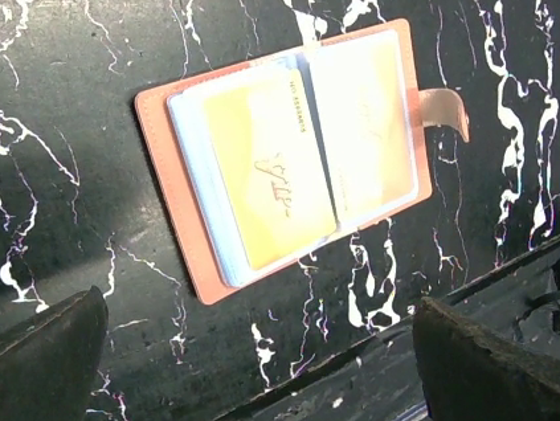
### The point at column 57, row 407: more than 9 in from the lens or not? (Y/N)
N

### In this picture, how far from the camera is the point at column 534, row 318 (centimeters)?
Somewhere near 41.3 cm.

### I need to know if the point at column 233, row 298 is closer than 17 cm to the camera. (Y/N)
N

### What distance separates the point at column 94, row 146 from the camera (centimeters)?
Looks like 22.0 cm.

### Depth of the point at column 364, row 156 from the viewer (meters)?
0.282 m or so.

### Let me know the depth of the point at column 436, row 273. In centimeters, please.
The point at column 436, row 273 sits about 34.5 cm away.

